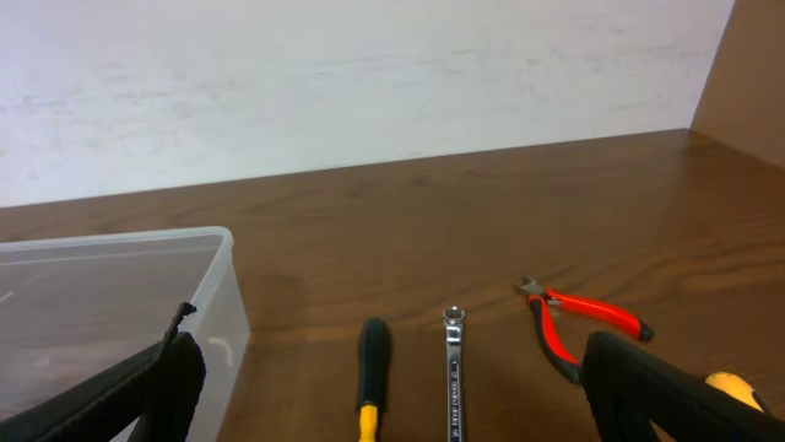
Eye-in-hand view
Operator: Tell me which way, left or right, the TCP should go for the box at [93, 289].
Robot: left
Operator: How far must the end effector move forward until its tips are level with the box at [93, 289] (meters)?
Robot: approximately 0.178 meters
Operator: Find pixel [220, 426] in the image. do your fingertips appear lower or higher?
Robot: higher
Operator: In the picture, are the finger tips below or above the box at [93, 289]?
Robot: below
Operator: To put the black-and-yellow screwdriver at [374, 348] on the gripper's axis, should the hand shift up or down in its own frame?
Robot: down
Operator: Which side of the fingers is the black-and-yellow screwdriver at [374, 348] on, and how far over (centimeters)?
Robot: left by 1.2 centimeters
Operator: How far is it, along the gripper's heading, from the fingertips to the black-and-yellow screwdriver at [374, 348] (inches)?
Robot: approximately 6.4 inches
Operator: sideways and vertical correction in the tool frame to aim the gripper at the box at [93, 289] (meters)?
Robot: left by 0.226 meters; down by 0.102 meters
